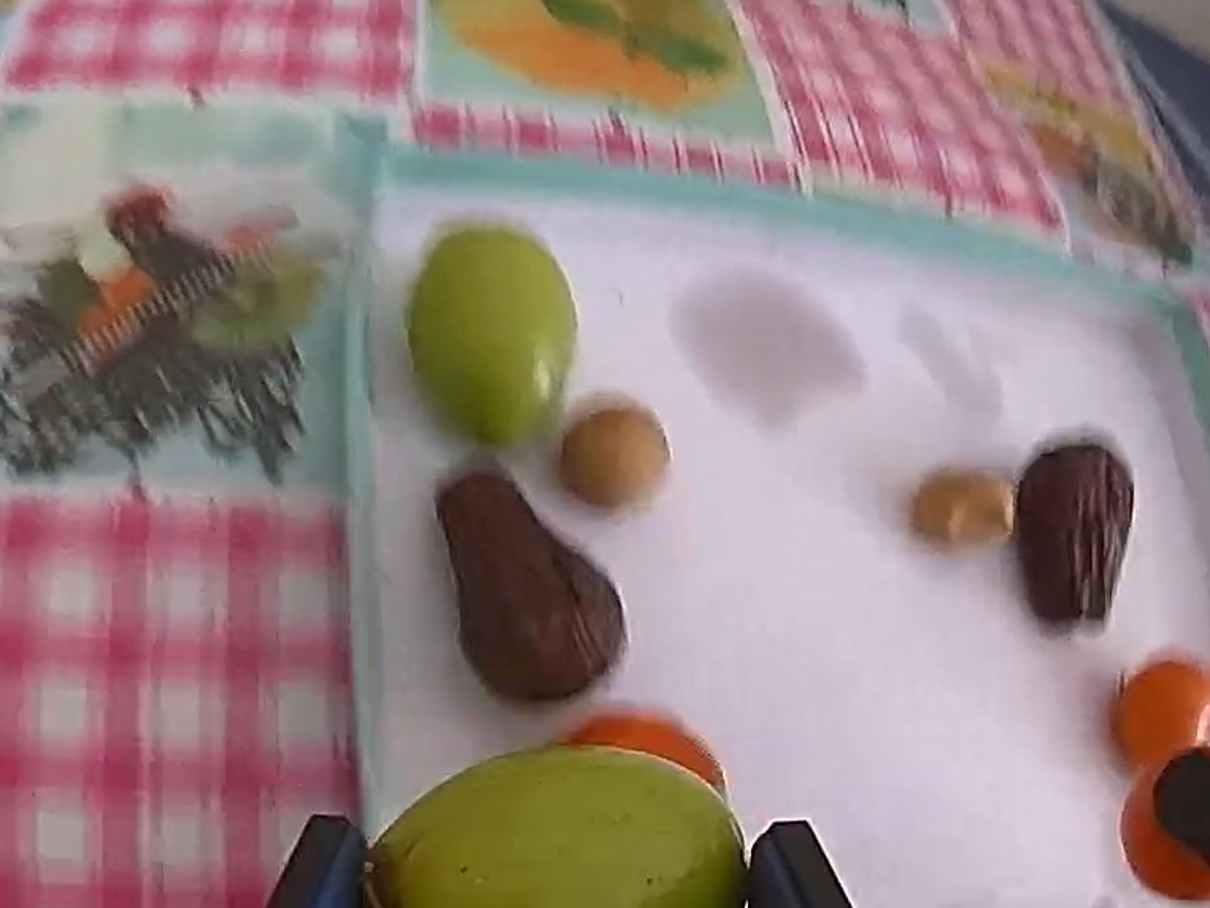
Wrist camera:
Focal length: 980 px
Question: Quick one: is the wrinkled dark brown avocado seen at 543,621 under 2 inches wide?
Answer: yes

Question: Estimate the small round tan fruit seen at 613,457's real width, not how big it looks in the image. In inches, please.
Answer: 1.0 inches

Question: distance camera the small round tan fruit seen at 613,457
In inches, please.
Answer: 8.3 inches

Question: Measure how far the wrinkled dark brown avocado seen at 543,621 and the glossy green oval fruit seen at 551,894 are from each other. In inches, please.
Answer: 3.4 inches

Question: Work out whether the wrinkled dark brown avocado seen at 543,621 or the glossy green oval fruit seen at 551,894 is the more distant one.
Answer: the wrinkled dark brown avocado

